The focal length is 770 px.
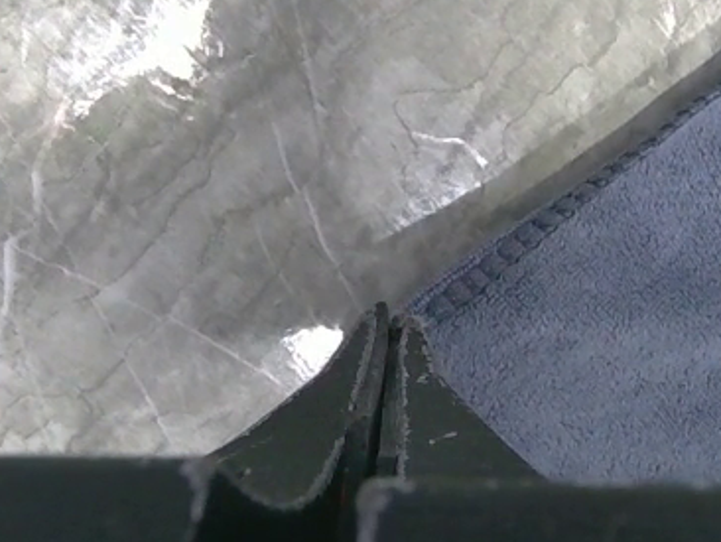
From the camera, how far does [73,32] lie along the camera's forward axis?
0.144m

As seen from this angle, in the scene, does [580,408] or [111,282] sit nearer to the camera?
[111,282]

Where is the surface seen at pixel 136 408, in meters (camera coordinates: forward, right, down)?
(0.173, -0.048, 0.030)

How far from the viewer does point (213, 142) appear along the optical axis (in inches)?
6.06

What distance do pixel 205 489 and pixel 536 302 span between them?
14.3cm

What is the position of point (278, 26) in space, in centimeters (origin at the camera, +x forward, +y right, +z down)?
(14.7, -1.6, -4.7)

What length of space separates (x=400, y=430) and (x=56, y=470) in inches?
2.30

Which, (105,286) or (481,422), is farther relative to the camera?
(105,286)

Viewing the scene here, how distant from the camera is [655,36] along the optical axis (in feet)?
0.509

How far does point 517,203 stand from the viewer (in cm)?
16.5

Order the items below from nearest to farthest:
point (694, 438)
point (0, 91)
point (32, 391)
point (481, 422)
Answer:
point (481, 422) < point (0, 91) < point (32, 391) < point (694, 438)

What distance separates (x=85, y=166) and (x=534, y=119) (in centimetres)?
9.1

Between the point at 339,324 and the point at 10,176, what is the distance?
7.2 centimetres

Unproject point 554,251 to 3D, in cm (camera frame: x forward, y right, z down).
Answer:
(16.9, 4.3, -0.4)

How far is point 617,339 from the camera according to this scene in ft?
0.582

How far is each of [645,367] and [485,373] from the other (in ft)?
0.129

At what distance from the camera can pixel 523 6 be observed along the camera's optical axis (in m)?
0.151

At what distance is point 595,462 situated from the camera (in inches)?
7.45

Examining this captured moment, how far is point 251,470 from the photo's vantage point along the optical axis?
0.078 meters

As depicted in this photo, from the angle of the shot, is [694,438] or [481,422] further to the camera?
[694,438]

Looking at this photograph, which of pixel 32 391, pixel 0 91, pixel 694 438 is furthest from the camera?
pixel 694 438

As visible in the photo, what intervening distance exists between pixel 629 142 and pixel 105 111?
10.8 cm

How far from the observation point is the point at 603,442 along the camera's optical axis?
0.615 feet
